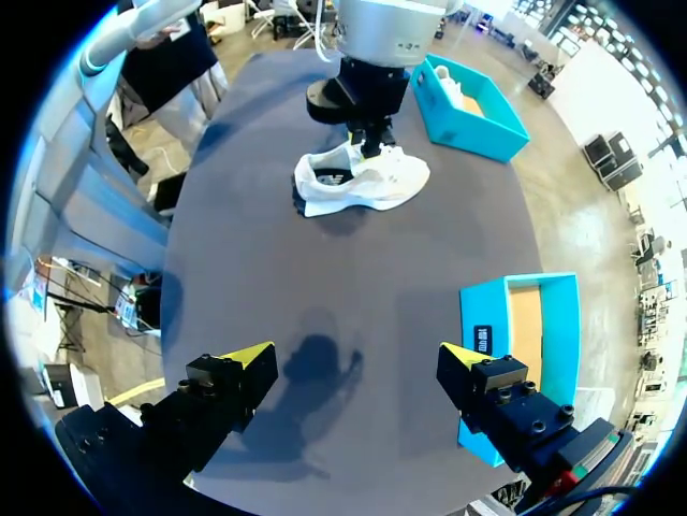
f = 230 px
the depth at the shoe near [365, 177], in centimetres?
I'd estimate 36.8 cm.
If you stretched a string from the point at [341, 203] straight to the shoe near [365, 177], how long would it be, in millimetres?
roughly 80 mm
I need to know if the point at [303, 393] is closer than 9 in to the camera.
No.
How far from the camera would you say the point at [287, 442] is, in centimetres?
32.2 cm from the camera.
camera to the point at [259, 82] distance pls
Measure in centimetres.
Roughly 52.7 cm from the viewpoint.
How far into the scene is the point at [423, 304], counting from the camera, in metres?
Approximately 0.429 m.
